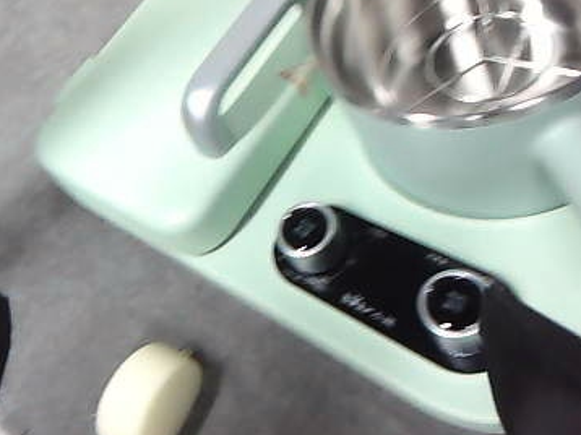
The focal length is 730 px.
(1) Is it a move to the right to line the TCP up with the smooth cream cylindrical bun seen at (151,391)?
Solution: No.
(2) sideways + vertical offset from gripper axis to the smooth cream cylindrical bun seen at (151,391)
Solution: Move the gripper 49 mm left and 200 mm down.
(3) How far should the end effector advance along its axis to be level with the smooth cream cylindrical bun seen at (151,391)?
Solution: That'd be 217 mm.
